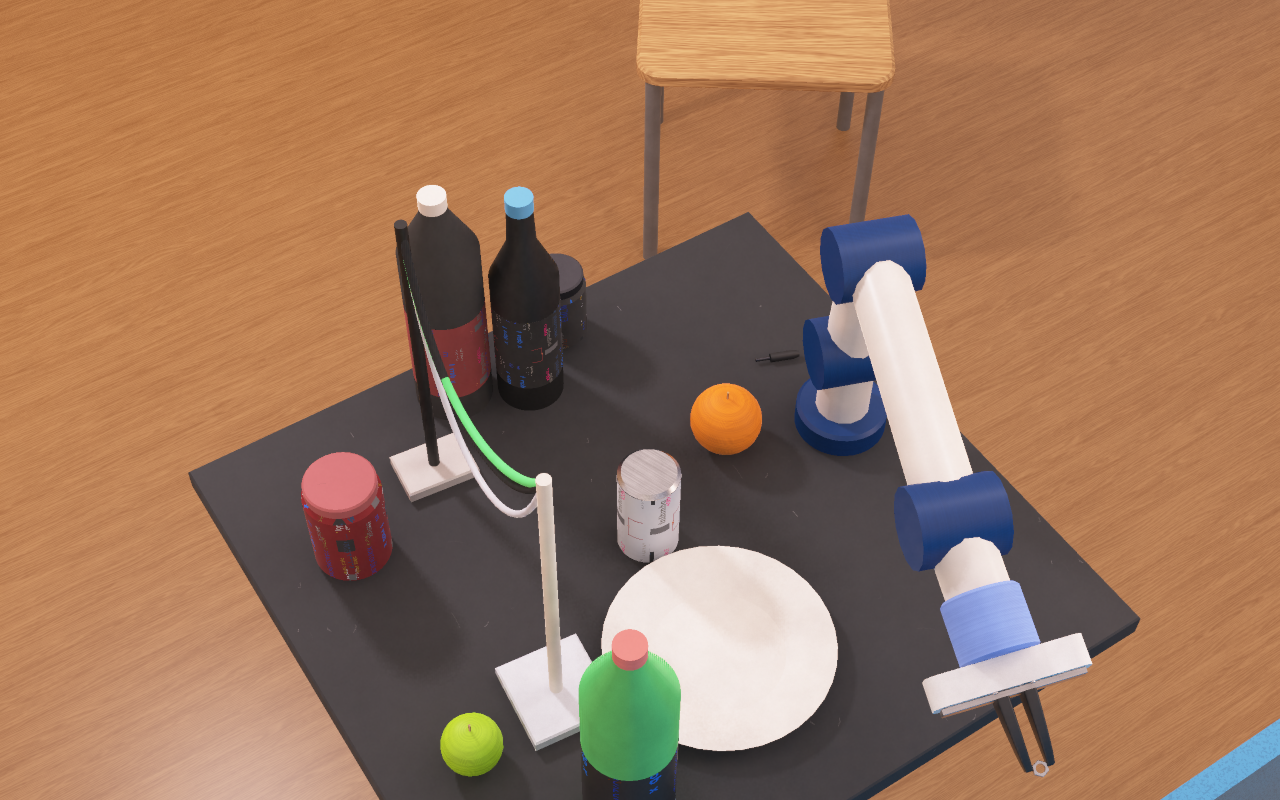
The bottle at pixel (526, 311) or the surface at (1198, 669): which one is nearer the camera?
The bottle at pixel (526, 311).
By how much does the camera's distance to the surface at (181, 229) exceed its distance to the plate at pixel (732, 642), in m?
~1.53 metres.
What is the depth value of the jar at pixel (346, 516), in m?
~1.72 metres.
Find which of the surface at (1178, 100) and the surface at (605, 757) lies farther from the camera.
The surface at (1178, 100).
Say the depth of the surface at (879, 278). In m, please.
~1.67 metres.
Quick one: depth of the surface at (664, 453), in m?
~1.77 metres.
